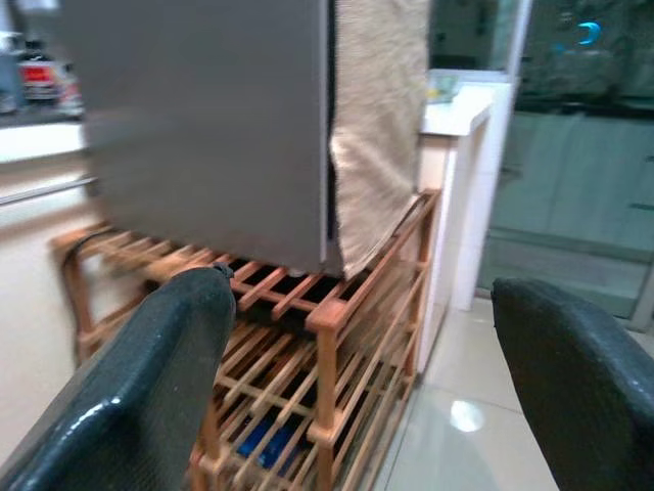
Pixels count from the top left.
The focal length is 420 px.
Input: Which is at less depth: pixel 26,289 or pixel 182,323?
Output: pixel 182,323
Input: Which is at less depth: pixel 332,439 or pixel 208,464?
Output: pixel 332,439
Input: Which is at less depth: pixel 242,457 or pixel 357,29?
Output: pixel 357,29
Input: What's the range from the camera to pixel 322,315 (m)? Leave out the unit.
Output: 0.52
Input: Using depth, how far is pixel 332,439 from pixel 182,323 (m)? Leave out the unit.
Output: 0.58
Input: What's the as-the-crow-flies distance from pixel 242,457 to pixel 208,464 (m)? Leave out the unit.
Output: 0.06
